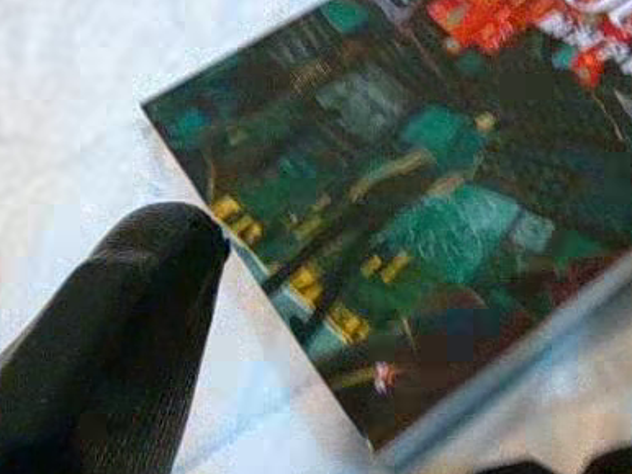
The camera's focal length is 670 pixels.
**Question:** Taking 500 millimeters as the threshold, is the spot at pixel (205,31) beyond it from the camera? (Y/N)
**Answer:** N

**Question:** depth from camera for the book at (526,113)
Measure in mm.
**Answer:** The book at (526,113) appears at a camera distance of 165 millimeters.

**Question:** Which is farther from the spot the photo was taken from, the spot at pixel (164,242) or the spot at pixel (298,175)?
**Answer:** Of the spot at pixel (164,242) and the spot at pixel (298,175), the one sitting further away is the spot at pixel (298,175).

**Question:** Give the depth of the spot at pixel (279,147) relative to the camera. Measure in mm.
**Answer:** The distance between the lens and the spot at pixel (279,147) is 188 millimeters.

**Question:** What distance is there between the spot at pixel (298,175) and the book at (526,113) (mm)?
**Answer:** The real-world distance between the spot at pixel (298,175) and the book at (526,113) is approximately 62 millimeters.

